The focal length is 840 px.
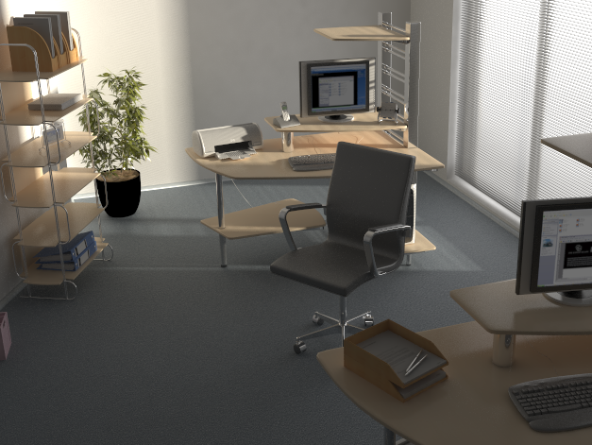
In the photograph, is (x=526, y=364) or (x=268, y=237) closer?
(x=526, y=364)

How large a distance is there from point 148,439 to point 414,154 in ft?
8.27

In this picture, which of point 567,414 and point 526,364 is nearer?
point 567,414

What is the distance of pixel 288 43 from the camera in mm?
6993

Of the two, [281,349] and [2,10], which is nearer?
[281,349]

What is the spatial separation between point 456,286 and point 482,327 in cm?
197

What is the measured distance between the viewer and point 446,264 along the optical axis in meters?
5.58

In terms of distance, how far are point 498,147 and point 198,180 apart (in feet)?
8.36

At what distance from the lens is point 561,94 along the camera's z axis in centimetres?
532

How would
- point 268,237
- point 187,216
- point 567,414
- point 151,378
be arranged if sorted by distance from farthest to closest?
point 187,216 → point 268,237 → point 151,378 → point 567,414

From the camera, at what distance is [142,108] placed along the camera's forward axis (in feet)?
22.4

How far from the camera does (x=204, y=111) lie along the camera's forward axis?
6992 mm

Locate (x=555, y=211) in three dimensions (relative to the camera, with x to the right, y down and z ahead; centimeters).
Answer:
(95, -4, 300)

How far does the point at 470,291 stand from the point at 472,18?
11.8 feet

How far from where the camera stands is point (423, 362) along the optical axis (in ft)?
9.71

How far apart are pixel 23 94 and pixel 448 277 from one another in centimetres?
289

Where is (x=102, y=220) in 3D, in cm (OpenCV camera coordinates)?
(-146, -2, 647)

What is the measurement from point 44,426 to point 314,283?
143 centimetres

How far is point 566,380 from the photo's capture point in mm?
2912

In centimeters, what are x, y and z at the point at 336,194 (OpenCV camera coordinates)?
(23, -16, 462)

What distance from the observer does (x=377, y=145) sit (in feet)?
18.5

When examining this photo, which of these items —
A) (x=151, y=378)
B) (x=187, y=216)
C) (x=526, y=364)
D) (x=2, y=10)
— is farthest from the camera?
(x=187, y=216)

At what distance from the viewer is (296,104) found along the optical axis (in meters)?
7.21
